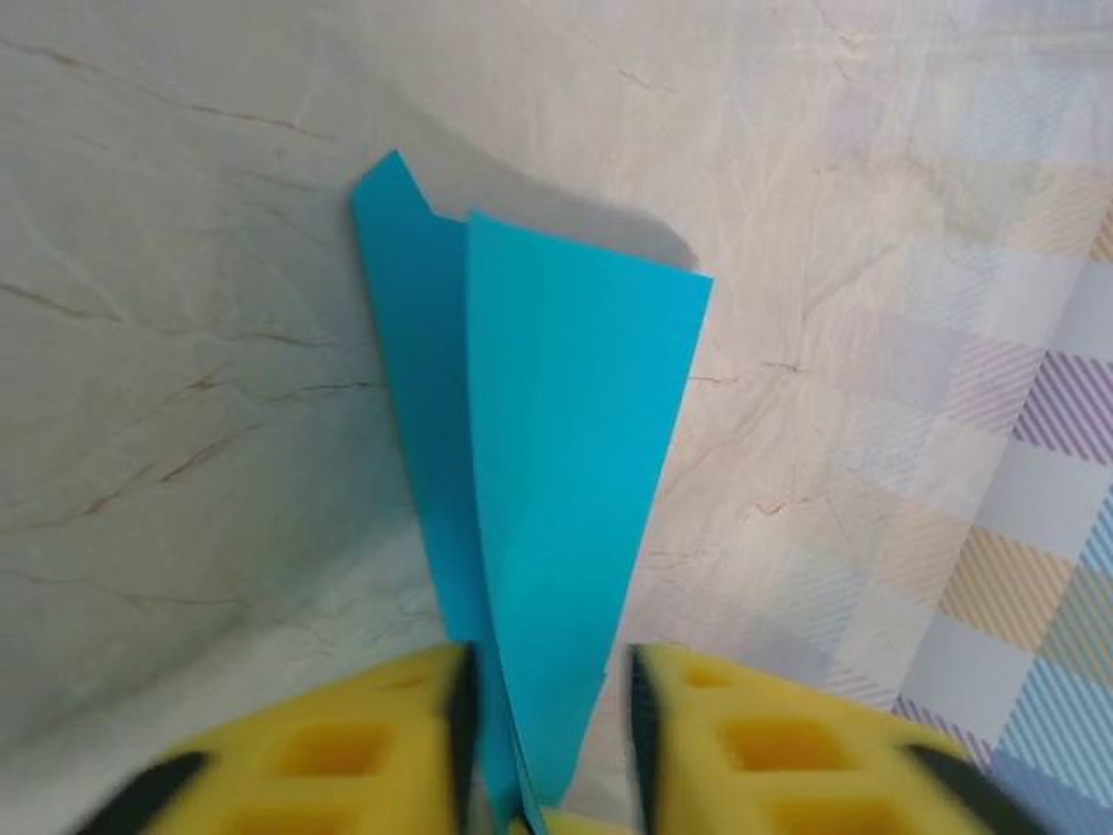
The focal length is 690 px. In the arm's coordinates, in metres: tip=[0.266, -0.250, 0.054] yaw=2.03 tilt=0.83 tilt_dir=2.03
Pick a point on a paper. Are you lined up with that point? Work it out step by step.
Paper: at (539, 348)
Where the gripper would land if it went straight down: (389, 564)
Error right in the picture ~ 0.030 m
Error up in the picture ~ 0.032 m
Picture right, in the arm's axes = (cos(yaw), sin(yaw)) = (cos(2.03), sin(2.03)) = (-0.443, 0.896)
Picture up, in the arm's axes = (-sin(yaw), cos(yaw)) = (-0.896, -0.443)
Move = error right * picture right + error up * picture up = 0.030 * (-0.443, 0.896) + 0.032 * (-0.896, -0.443) = (-0.042, 0.013) m
Goal = tip + move = (0.266, -0.250) + (-0.042, 0.013) = (0.224, -0.237) m
Length of the move = sqrt((-0.042)**2 + 0.013**2) = 0.044 m
Lined up (within 0.02 m)? 0.044 >= 0.02, so no
